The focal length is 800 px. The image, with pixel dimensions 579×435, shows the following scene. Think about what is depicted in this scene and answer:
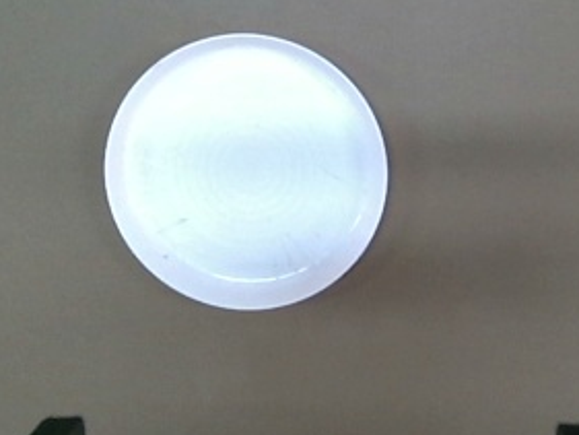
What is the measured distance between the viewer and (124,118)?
53.2cm

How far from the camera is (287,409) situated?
59.0cm

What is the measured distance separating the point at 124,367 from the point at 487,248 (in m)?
0.270

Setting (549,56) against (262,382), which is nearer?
(549,56)

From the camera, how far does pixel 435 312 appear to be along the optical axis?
562 mm

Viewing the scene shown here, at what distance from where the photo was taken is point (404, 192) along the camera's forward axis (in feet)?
1.781

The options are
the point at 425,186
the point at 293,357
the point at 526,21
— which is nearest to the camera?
the point at 526,21

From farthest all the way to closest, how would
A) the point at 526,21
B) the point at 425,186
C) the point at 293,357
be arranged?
the point at 293,357, the point at 425,186, the point at 526,21

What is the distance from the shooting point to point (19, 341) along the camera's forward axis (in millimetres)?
594

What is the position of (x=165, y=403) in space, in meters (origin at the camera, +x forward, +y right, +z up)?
(0.597, -0.086, -0.131)

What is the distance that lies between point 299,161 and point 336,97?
0.166 ft

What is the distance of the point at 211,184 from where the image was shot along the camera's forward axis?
550 millimetres

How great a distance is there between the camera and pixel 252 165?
1.787ft

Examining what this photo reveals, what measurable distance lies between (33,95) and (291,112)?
17.2 cm

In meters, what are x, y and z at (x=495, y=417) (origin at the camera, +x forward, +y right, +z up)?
(0.578, 0.150, -0.145)

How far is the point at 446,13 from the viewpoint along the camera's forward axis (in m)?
0.510

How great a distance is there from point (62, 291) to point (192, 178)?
4.89 inches

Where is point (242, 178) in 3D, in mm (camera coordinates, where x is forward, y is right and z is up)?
(548, -31, 27)

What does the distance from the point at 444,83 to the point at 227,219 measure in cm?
17.3

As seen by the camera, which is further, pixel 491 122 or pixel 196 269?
pixel 196 269

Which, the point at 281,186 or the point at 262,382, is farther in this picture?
the point at 262,382

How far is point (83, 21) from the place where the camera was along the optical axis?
0.532m

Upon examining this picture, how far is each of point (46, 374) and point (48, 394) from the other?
0.62 inches
